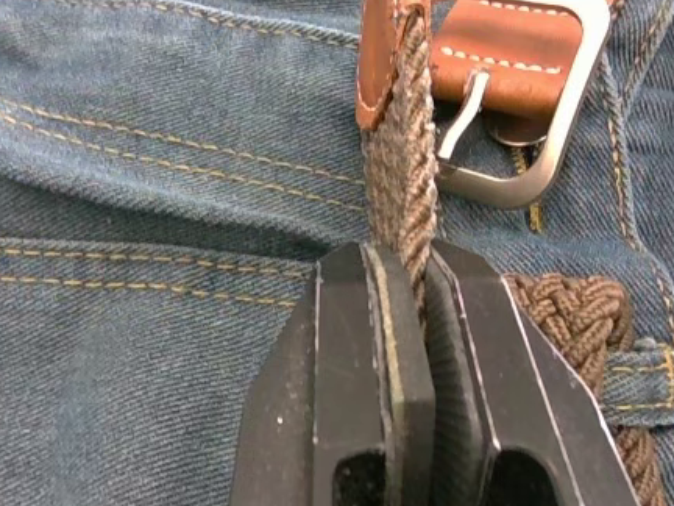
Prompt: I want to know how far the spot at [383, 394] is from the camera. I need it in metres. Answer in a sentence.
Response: In this image, the depth of the spot at [383, 394] is roughly 0.061 meters.

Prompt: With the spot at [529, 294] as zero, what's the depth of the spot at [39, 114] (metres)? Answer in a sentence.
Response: How much farther the spot at [39, 114] is than the spot at [529, 294] from the camera: 0.027 meters.

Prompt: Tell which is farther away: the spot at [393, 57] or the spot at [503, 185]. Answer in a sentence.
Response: From the camera's viewpoint, the farther of the spot at [393, 57] and the spot at [503, 185] is the spot at [503, 185].

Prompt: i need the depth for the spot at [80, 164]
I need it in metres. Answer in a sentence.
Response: The scene depth at the spot at [80, 164] is 0.118 meters.

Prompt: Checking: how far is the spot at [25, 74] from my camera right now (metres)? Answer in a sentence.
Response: The depth of the spot at [25, 74] is 0.131 meters.

